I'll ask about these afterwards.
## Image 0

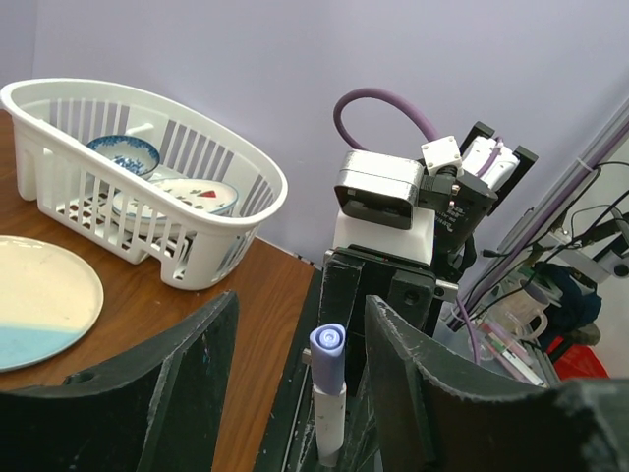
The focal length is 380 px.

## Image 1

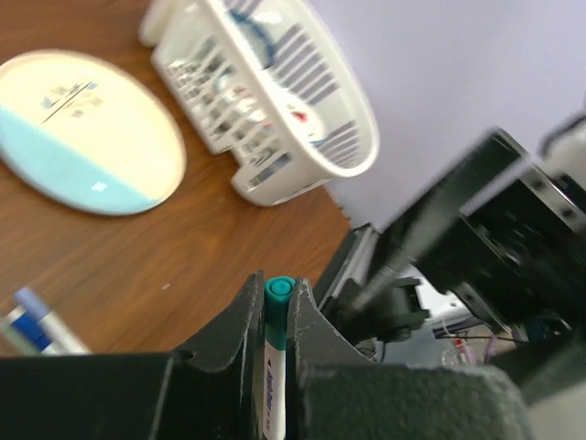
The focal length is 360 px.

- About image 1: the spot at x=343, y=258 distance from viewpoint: 710 millimetres
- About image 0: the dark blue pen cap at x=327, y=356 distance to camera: 126 millimetres
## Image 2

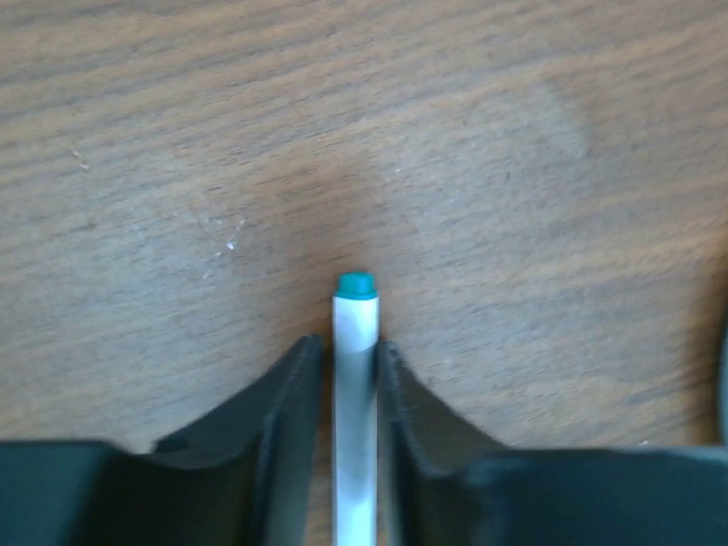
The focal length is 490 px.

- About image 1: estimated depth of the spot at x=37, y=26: 418 millimetres
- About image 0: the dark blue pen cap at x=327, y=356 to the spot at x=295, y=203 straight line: 702 millimetres
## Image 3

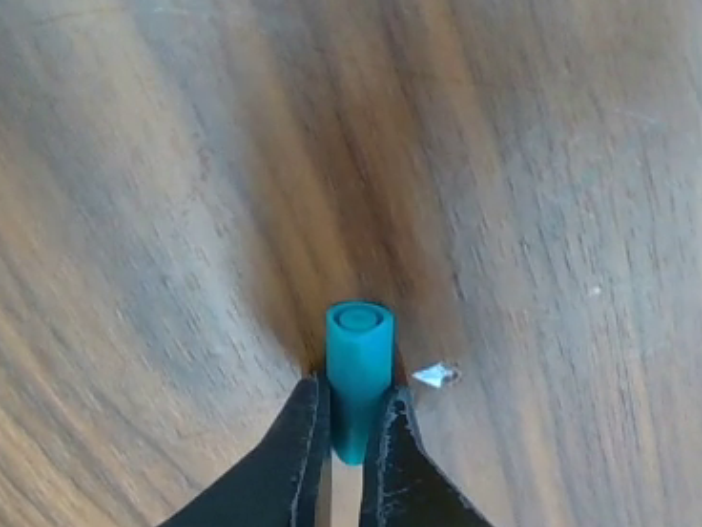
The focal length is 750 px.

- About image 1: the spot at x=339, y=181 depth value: 825 millimetres
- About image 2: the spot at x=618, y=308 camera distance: 158 millimetres
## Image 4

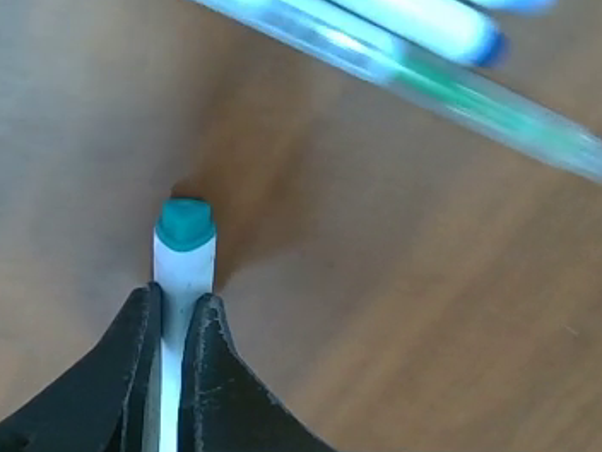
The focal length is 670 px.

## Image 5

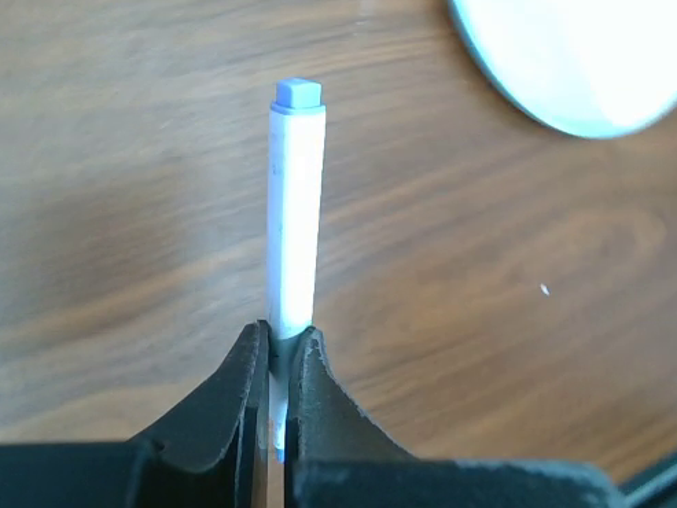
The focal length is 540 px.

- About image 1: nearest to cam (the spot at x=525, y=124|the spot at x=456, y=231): the spot at x=456, y=231
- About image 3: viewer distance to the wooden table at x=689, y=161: 122 millimetres
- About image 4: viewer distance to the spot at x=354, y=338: 169 millimetres
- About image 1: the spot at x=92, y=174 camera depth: 387 millimetres
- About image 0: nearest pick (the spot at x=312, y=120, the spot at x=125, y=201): the spot at x=125, y=201
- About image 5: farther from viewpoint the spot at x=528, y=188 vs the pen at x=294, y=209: the spot at x=528, y=188
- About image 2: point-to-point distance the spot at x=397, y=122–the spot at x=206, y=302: 79 millimetres
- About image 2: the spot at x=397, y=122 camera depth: 146 millimetres
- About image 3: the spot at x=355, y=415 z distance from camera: 139 millimetres
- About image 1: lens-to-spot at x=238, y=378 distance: 74 millimetres
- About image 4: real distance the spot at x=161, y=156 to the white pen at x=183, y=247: 20 millimetres
